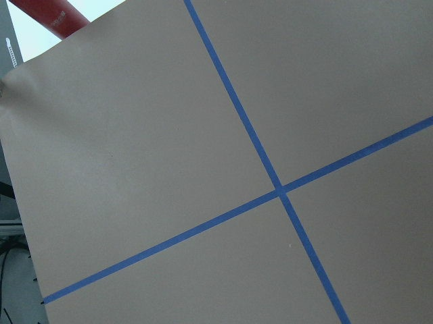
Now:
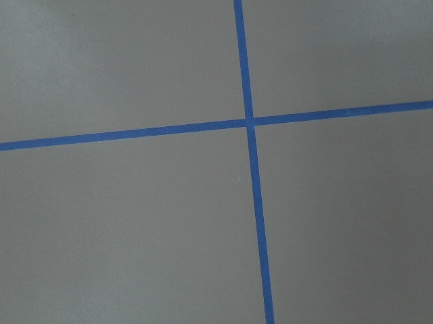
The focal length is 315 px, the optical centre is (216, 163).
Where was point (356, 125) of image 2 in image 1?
[380, 160]
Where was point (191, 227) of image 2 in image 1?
[262, 304]
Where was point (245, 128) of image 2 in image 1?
[278, 198]
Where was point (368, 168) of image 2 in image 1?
[408, 195]
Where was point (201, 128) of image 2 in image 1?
[240, 211]
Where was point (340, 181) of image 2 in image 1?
[386, 216]
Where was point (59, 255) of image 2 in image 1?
out of view
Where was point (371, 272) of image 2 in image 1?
out of view
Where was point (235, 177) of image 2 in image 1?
[286, 245]
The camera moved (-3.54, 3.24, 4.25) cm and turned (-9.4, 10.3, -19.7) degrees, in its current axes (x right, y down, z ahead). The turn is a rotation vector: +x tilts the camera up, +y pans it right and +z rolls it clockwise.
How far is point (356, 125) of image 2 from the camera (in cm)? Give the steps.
In image 1: (380, 160)
Lens distortion: small
Corrected for the turn = (380, 160) rotated by (9.4, -10.3, 19.7) degrees = (315, 154)
Disparity in x = 315 - 356 = -41 px
Pixels from centre = 315 - 216 = 99 px
Depth = (focal length · move right - pixels from centre · move ahead) / disparity = (315 · (-3.54) - 99 · 4.25) / (-41) = (-1115.1 - 420.75) / (-41) = -1535.85 / (-41) = 37.5 cm
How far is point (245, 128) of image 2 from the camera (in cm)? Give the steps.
In image 1: (278, 198)
Lens distortion: small
Corrected for the turn = (278, 198) rotated by (9.4, -10.3, 19.7) degrees = (215, 156)
Disparity in x = 215 - 245 = -30 px
Pixels from centre = 215 - 216 = -1 px
Depth = (focal length · move right - pixels from centre · move ahead) / disparity = (315 · (-3.54) - (-1) · 4.25) / (-30) = (-1115.1 - (-4.25)) / (-30) = -1110.85 / (-30) = 37.0 cm
